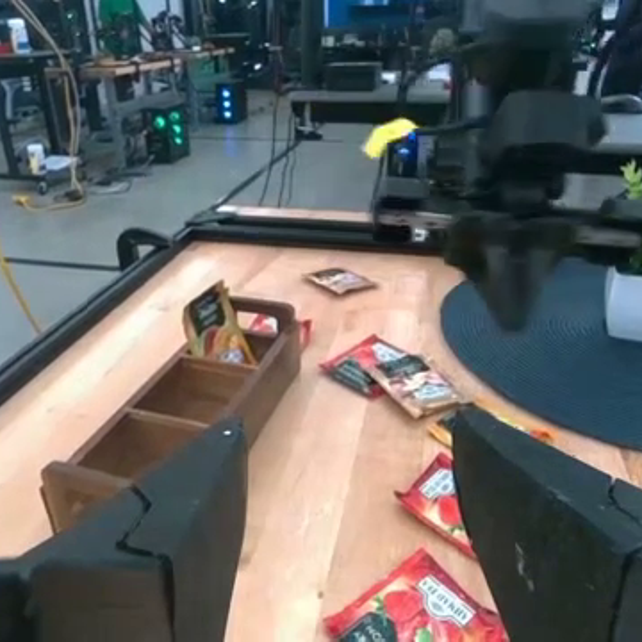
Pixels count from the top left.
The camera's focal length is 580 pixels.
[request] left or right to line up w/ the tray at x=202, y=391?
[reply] Left.
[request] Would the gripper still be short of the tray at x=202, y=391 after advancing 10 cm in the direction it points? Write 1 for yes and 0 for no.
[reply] 1
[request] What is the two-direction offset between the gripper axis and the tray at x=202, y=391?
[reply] 8.3 cm left, 15.1 cm down.
